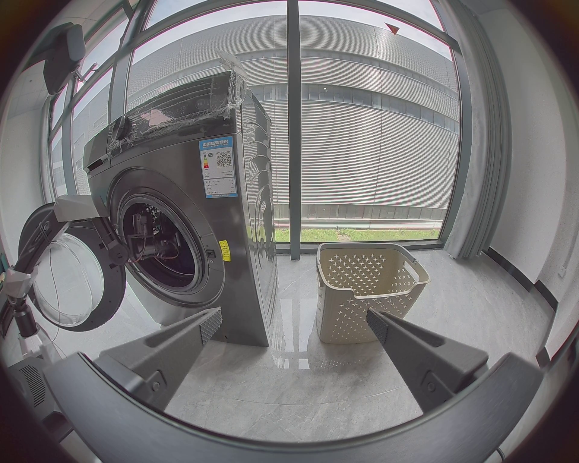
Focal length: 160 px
(1) Report the point-to-point distance between point (347, 220) and point (150, 293).
A: 0.376m
B: 1.220m
C: 0.824m
D: 0.556m
Solution: B
(2) distance from camera to point (353, 353)?
A: 0.252m
B: 1.017m
C: 0.126m
D: 0.507m
Solution: D
(3) What's the z-distance of point (150, 293) from the camera?
A: 0.236m
B: 0.451m
C: 0.123m
D: 0.864m
Solution: B
(4) Between point (324, 136) and point (426, 245), what's closest to the camera?
A: point (426, 245)
B: point (324, 136)
Solution: B
(5) Give me the depth of point (409, 114).
A: 1.434m
B: 0.730m
Solution: B
(6) what is distance of point (340, 223) to the camera
A: 0.703m
B: 1.850m
C: 0.434m
D: 1.141m
Solution: D
